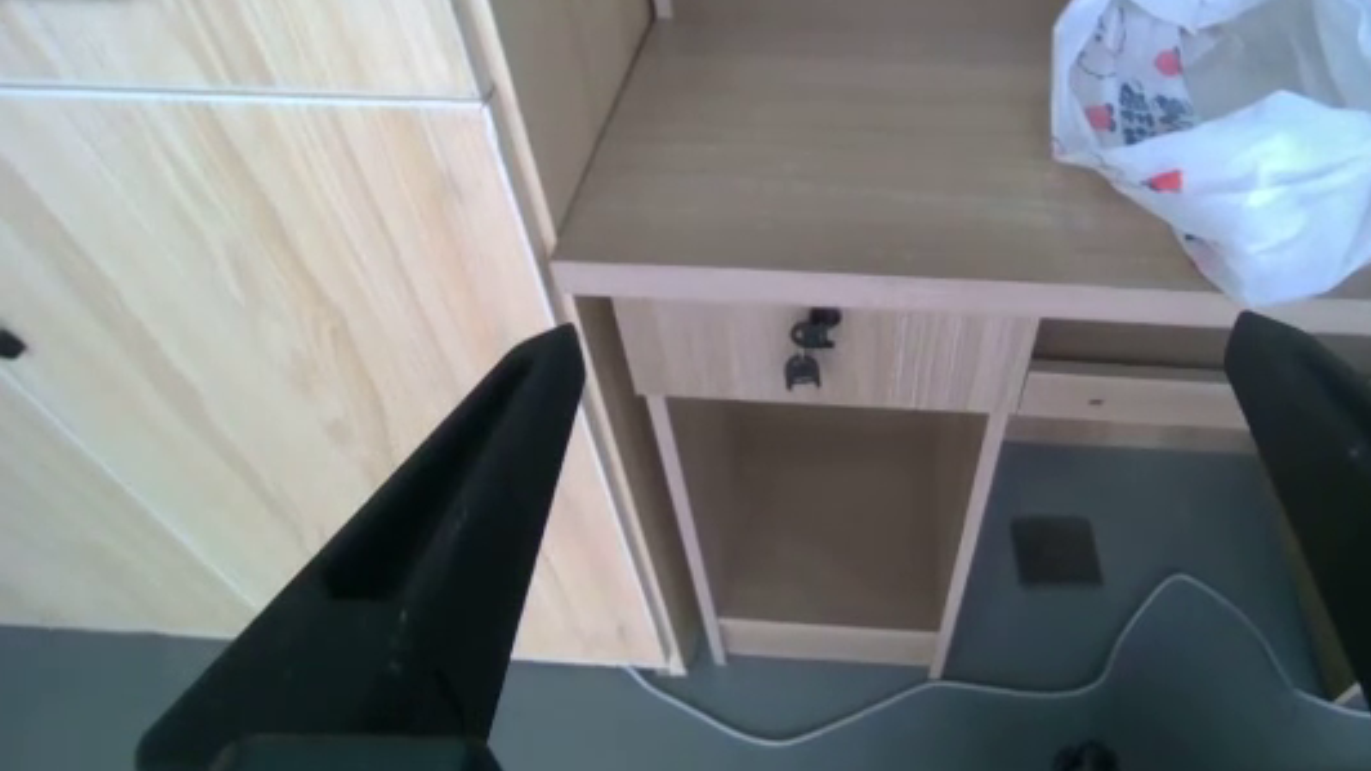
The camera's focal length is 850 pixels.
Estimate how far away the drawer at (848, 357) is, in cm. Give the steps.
True span ~ 26.7 cm
Endpoints: (627, 346), (1024, 366)
Span in the image = sqrt((1024 - 627)**2 + (366 - 346)**2) = 398 px
Distance from the camera = focal length * true span / span in the image = 850 * 26.7 / 398 = 57.0 cm
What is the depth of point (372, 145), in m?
0.453
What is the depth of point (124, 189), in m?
0.482
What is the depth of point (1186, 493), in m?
1.110
